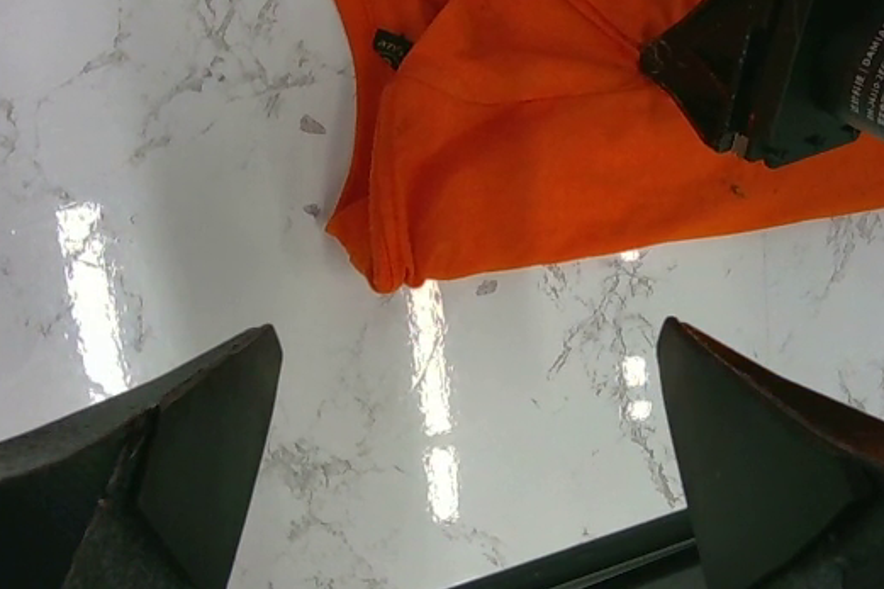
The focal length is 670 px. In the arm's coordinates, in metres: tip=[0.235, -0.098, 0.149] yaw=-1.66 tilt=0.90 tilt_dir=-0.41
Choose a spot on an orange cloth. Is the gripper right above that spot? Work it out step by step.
Orange cloth: pixel (518, 143)
Where the gripper would land: (344, 288)
Gap right in the picture: about 0.071 m
Gap up in the picture: about 0.061 m
Picture right, in the arm's axes = (cos(yaw), sin(yaw)) = (cos(-1.66), sin(-1.66)) = (-0.089, -0.996)
Picture up, in the arm's axes = (-sin(yaw), cos(yaw)) = (0.996, -0.089)
Move = gap right * picture right + gap up * picture up = 0.071 * (-0.089, -0.996) + 0.061 * (0.996, -0.089) = (0.054, -0.076) m
New position = tip + move = (0.235, -0.098) + (0.054, -0.076) = (0.289, -0.174) m
Distance to move = sqrt(0.054^2 + (-0.076)^2) = 0.093 m
Lined up (within 0.02 m)? 0.093 >= 0.02, so no
